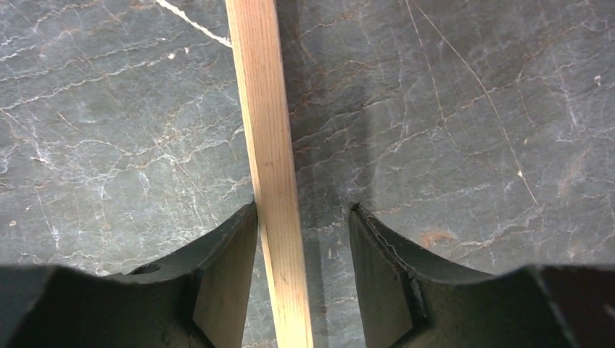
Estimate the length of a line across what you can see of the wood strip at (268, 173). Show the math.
Real span ≈ 1.9 cm
Edge pixels: (251, 176), (294, 170)
Span in pixels = √((294 − 251)² + (176 − 170)²) = 43 px
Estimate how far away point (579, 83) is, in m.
0.145
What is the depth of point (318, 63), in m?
0.138
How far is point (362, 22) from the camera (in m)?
0.134
